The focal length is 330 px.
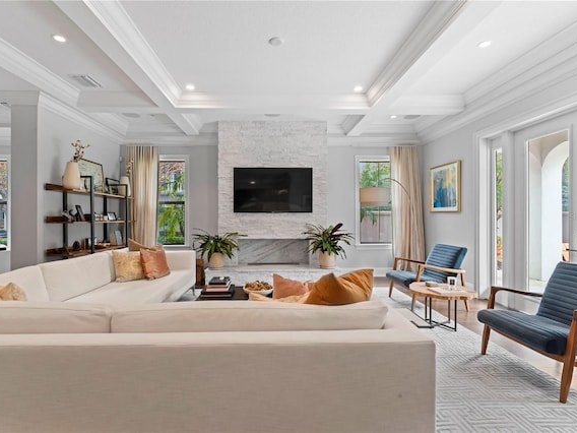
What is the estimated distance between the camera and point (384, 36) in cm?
287

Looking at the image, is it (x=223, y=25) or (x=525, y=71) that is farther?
(x=525, y=71)

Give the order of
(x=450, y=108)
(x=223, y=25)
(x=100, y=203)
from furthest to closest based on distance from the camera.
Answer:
(x=100, y=203) > (x=450, y=108) > (x=223, y=25)

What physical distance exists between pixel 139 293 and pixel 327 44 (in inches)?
112

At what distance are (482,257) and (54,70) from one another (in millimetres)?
5610

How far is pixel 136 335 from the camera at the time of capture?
1.26 meters

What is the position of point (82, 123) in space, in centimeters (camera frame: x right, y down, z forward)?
(-295, -133, 459)

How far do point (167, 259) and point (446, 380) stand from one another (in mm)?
3271

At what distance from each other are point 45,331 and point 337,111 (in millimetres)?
3907

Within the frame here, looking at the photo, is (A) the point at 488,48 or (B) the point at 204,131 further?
(B) the point at 204,131

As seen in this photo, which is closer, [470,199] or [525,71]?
[525,71]

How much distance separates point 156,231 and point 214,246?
4.78 feet

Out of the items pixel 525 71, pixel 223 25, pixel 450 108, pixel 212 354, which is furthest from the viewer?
pixel 450 108

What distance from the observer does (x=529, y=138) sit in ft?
12.2

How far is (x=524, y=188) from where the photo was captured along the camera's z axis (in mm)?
3789

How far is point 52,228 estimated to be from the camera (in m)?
4.02

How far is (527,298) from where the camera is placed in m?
3.71

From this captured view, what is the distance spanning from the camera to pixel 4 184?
5993 mm

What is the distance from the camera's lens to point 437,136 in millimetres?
5507

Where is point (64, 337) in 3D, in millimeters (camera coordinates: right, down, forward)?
(-866, 469, 1237)

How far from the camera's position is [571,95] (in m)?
2.99

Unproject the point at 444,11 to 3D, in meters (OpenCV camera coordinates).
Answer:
(1.14, -1.49, 2.41)

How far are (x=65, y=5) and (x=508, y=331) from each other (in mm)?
3677
